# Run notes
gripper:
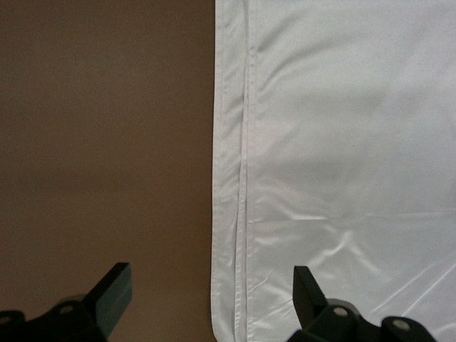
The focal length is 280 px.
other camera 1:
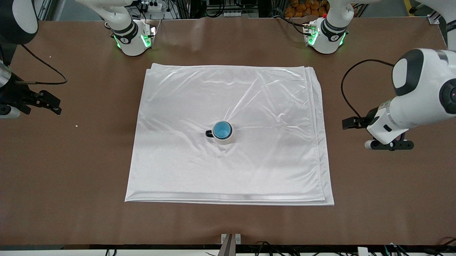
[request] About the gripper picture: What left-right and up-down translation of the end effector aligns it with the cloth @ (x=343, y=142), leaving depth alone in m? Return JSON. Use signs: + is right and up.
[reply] {"right_m": 0.180, "up_m": 0.088}
